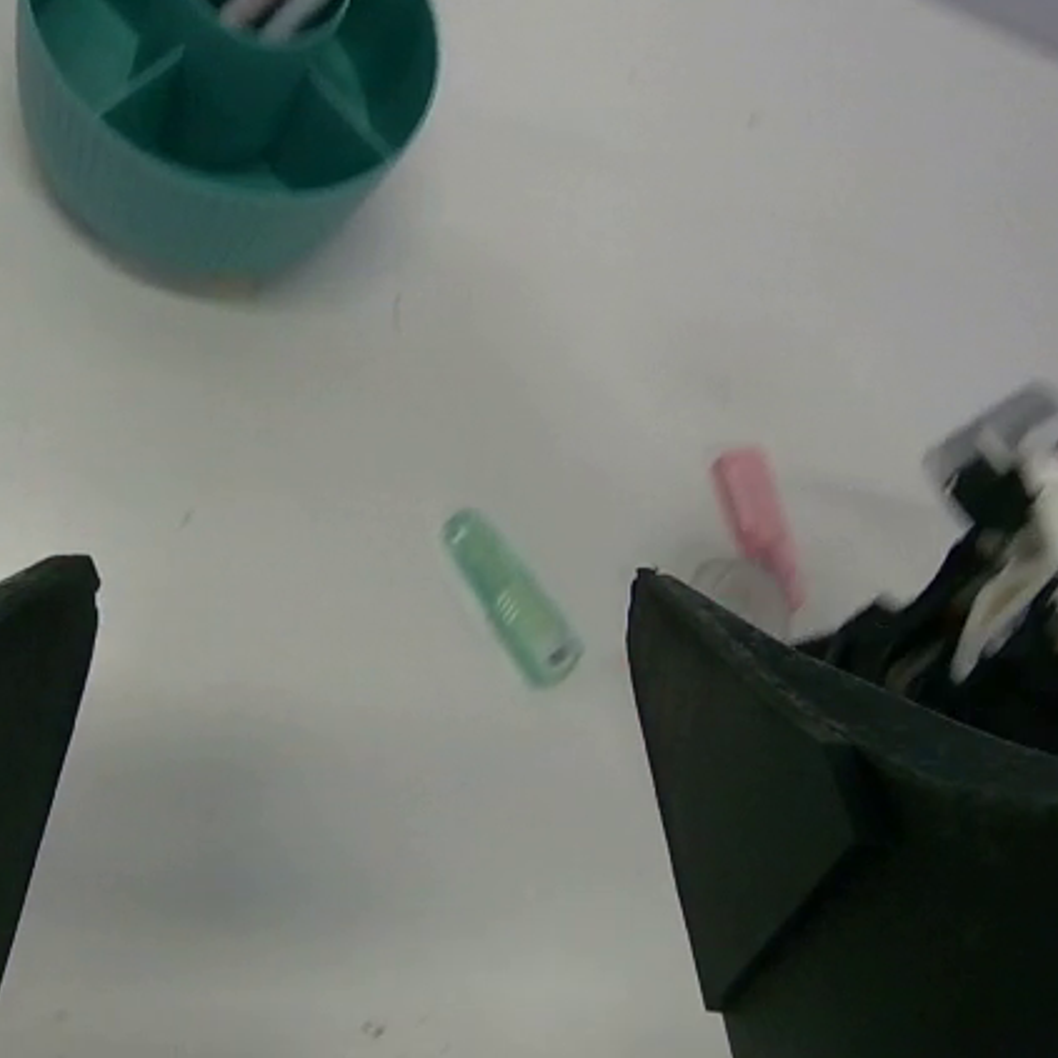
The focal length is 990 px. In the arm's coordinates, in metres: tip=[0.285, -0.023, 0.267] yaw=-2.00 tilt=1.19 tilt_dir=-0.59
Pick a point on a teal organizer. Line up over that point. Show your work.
Teal organizer: at (208, 148)
Where the gripper would land: (123, 685)
Offset right in the picture ≈ 0.007 m
Offset up in the picture ≈ 0.198 m
Picture right, in the arm's axes = (cos(yaw), sin(yaw)) = (cos(-2.00), sin(-2.00)) = (-0.416, -0.909)
Picture up, in the arm's axes = (-sin(yaw), cos(yaw)) = (0.909, -0.416)
Move = offset right * picture right + offset up * picture up = 0.007 * (-0.416, -0.909) + 0.198 * (0.909, -0.416) = (0.177, -0.089) m
Target = tip + move = (0.285, -0.023) + (0.177, -0.089) = (0.462, -0.112) m
Distance to move = sqrt(0.177^2 + (-0.089)^2) = 0.198 m
Lined up already (within 0.02 m)? 0.198 >= 0.02, so no
